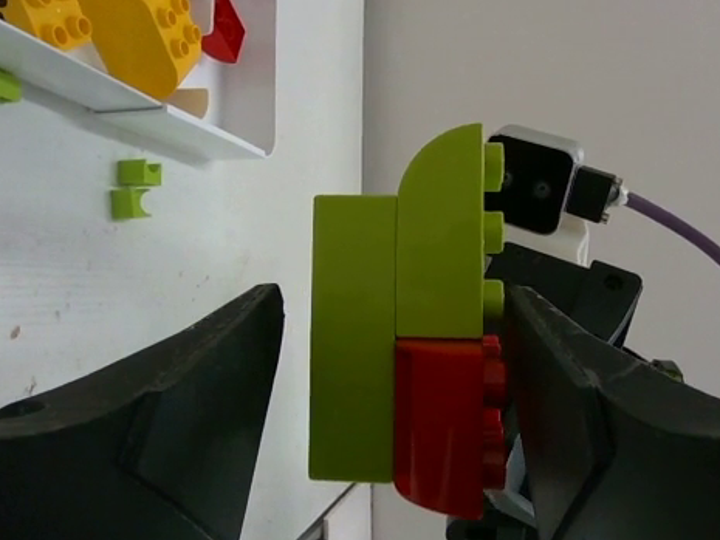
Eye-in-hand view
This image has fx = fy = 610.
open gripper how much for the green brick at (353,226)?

18 millimetres

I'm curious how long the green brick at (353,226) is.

61 millimetres

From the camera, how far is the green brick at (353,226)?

132 millimetres

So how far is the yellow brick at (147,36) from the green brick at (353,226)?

221 millimetres

